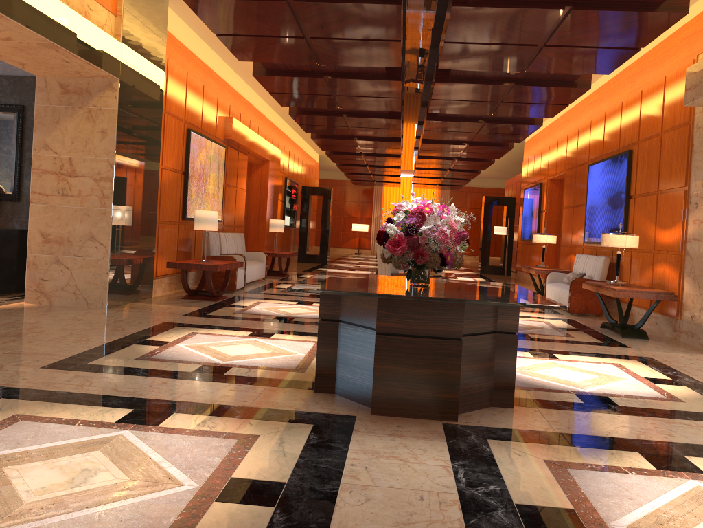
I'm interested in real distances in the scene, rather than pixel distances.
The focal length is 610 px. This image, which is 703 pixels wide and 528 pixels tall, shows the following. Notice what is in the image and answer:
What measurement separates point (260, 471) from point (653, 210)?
24.2 feet

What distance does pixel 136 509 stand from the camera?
2291 mm

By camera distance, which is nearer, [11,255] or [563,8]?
[563,8]

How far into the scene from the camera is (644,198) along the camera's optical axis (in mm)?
8646

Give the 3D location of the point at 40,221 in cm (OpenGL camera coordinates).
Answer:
(-374, 22, -731)

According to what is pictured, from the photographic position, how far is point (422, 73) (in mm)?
11544

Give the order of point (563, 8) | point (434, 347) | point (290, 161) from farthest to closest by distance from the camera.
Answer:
point (290, 161) > point (563, 8) > point (434, 347)

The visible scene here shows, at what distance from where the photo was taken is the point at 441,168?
19267 millimetres

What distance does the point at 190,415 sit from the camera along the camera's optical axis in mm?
3440

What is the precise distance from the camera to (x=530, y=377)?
16.2 ft

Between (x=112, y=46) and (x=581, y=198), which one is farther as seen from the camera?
(x=581, y=198)

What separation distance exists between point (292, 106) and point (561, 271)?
583 cm

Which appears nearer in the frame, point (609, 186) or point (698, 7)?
point (698, 7)

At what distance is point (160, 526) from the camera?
2172 mm

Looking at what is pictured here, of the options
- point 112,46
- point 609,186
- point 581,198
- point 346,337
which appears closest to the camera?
point 346,337

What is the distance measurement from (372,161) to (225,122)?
7.66m

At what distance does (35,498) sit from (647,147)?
8.67m

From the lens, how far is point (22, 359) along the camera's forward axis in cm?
451

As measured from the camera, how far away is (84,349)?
4.98 meters

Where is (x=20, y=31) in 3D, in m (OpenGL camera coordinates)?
(-3.01, 1.90, -5.55)

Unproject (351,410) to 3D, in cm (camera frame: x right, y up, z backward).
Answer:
(0, -104, -372)

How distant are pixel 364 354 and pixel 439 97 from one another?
658cm

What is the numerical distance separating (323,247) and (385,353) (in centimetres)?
1627
